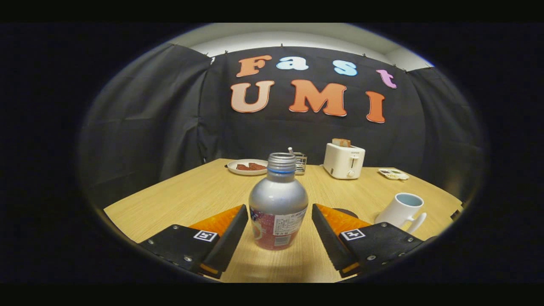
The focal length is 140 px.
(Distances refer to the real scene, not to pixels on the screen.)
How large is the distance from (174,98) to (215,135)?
17.56 inches

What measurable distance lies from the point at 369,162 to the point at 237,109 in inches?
38.54

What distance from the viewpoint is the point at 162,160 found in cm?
69.0

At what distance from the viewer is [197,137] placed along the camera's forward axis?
92.4 cm

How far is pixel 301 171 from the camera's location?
2.002 ft

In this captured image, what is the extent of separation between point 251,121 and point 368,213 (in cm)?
83.4

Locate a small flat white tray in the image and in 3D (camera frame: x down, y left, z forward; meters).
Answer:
(393, 174), at (0.095, -0.641, 0.544)

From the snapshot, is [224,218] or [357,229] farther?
[224,218]

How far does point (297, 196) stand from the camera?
14.7cm

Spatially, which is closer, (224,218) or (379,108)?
(224,218)

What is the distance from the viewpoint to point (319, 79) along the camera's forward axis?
713 mm

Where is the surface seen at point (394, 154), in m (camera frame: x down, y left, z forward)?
(-0.031, -0.847, 0.716)

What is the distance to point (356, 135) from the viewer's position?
2.486 ft

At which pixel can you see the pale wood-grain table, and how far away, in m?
(187, 195), 0.350 m

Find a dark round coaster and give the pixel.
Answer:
(346, 211)

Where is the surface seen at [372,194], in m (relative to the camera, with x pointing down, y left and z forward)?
(0.143, -0.341, 0.385)

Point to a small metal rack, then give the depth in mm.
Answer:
[300,162], 623 mm

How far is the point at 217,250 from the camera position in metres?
0.064

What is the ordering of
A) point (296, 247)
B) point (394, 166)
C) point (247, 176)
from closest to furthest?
point (296, 247)
point (247, 176)
point (394, 166)

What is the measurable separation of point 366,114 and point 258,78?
0.754 meters

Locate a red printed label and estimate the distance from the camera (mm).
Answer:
[275, 231], 150 mm

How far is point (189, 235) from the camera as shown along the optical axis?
6.9cm
